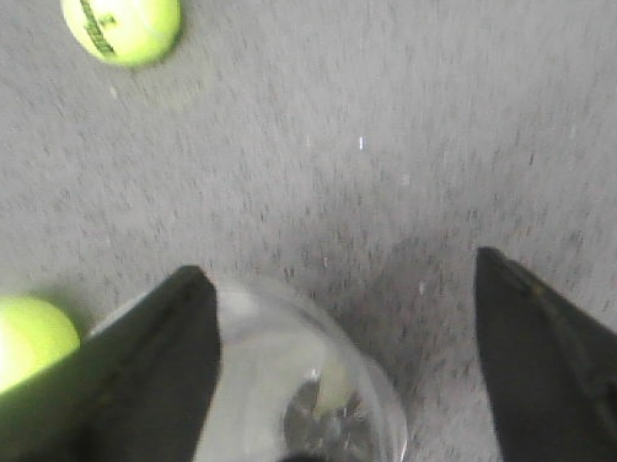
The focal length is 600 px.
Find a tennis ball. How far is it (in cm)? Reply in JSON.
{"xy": [121, 0], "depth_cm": 35.1}
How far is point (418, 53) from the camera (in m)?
0.379
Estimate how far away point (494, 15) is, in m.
0.379
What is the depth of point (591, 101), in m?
0.351
